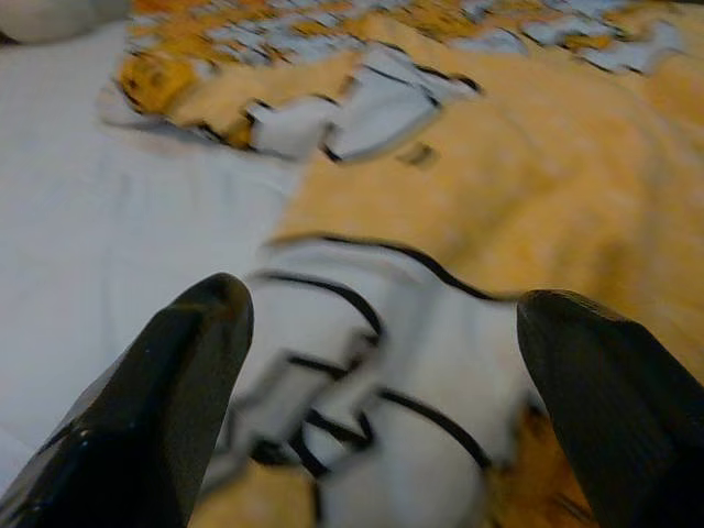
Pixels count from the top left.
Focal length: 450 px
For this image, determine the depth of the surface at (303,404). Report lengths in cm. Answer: It's about 20.9 cm away.
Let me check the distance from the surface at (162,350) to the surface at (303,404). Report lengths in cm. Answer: Around 15.1 cm.
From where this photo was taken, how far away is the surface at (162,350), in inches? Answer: 2.7 in from the camera.
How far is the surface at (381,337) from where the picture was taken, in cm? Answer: Roughly 22.3 cm.
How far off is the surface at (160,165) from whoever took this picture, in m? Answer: Maybe 0.410 m.
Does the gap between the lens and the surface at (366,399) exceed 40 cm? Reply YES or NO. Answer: NO
